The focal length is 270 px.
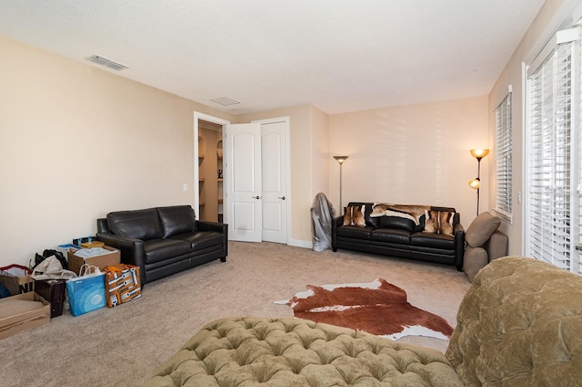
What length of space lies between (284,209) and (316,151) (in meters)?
1.29

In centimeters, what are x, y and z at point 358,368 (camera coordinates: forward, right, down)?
(109, 27, 71)

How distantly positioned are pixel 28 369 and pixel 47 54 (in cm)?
310

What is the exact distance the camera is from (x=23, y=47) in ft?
9.18

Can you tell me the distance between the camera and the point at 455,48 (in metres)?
2.90

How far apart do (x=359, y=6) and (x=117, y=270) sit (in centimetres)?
336

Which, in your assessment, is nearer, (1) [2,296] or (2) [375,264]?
(1) [2,296]

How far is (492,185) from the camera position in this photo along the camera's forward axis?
407 centimetres

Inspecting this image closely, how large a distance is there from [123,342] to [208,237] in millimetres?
1823

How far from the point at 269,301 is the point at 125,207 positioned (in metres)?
2.48

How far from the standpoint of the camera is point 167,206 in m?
4.23

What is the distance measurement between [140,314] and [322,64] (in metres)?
3.35

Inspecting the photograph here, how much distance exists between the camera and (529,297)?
2.87 feet

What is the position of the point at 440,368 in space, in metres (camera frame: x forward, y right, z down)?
(1.10, 0.61, 0.72)

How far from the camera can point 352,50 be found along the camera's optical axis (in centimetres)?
295

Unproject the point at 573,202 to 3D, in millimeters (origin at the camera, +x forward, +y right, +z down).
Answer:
(1742, 1824, 56)

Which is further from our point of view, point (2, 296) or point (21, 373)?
point (2, 296)

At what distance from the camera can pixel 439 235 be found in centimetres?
401

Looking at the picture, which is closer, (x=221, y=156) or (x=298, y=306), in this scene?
(x=298, y=306)

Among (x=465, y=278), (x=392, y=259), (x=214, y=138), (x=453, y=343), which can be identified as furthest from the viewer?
(x=214, y=138)

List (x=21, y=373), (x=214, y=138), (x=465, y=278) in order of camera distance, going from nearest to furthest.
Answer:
(x=21, y=373) < (x=465, y=278) < (x=214, y=138)

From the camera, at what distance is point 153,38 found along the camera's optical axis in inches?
106

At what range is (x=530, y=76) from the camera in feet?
8.22
